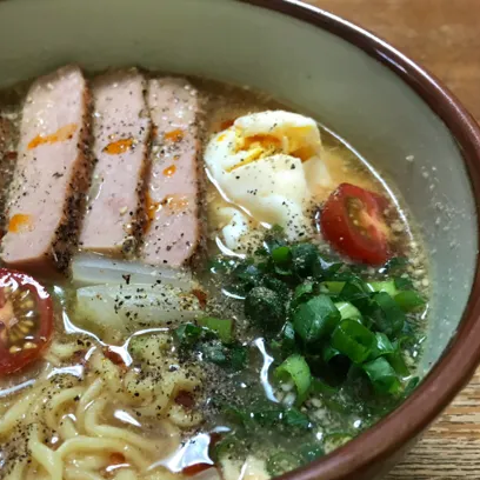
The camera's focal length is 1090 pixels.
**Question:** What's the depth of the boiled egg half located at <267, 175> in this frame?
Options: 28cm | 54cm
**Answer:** 28cm

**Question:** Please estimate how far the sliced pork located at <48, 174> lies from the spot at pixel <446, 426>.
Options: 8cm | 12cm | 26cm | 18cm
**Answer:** 12cm

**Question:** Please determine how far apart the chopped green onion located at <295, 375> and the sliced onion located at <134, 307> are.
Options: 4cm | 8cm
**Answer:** 4cm

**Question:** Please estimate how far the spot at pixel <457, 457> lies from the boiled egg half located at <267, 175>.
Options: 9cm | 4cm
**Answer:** 9cm

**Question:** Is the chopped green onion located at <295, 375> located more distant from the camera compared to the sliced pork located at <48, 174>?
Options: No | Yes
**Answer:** No

